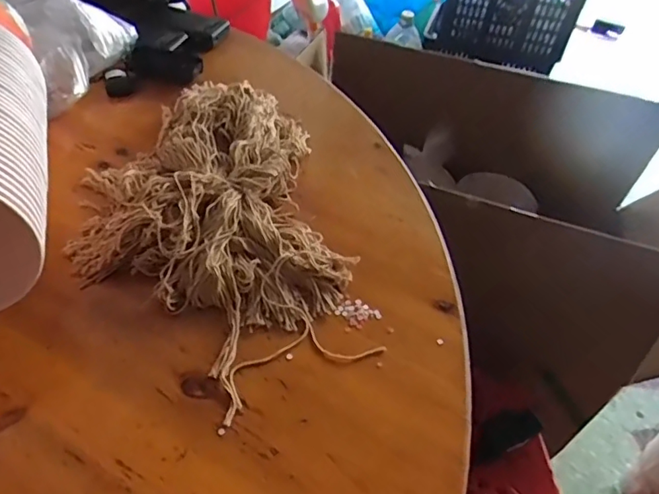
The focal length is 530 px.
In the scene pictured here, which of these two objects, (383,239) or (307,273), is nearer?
(307,273)

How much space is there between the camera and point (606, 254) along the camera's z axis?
710mm

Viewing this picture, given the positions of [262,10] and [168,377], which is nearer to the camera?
[168,377]

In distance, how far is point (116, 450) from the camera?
0.394 metres

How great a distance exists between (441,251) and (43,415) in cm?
40.4

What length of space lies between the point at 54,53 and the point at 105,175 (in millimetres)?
205

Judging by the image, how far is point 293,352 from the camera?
46.9cm

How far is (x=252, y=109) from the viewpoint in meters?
0.618

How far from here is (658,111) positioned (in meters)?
0.737

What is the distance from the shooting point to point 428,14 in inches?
84.15

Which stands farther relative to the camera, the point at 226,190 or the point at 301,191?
the point at 301,191

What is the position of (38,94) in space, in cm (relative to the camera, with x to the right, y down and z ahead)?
(-30.3, -15.8, 53.4)

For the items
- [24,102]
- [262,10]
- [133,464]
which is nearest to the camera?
[133,464]

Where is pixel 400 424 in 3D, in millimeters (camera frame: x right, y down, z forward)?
(57, 145, 435)

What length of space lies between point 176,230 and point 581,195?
0.884 metres

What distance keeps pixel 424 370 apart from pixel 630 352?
1.642ft

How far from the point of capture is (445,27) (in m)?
1.862

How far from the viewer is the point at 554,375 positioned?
87.7 cm

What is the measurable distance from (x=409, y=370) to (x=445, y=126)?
76.0 cm

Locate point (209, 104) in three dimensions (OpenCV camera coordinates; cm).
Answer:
(-14.6, -17.2, 63.1)

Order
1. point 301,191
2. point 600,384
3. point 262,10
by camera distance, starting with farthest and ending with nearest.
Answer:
point 262,10
point 600,384
point 301,191

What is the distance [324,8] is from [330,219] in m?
1.317

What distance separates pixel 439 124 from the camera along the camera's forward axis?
1102 mm
